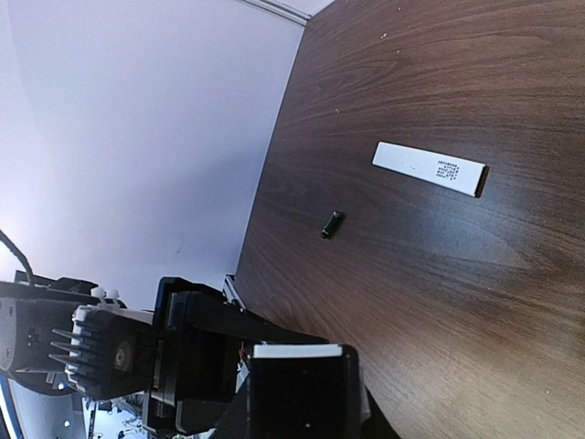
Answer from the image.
Distance of the spot at pixel (424, 176) from the lens? -> 28.3 cm or so.
Find the distance between the dark battery seen at (332, 224) and the camera. -> 40.9 cm from the camera.
Find which of the spot at pixel (343, 250) and the spot at pixel (244, 326) lies farther from the camera. -> That would be the spot at pixel (343, 250).
What's the depth to the spot at pixel (548, 197)? -> 17.0 cm or so.
Given 20 cm, is the spot at pixel (404, 420) nearer the camera than that? -> no
What distance is the spot at pixel (158, 392) from the camera at? -> 14.5 cm, roughly.
What's the z-distance of the spot at pixel (228, 144) from the camera? -> I'd estimate 72.9 cm.
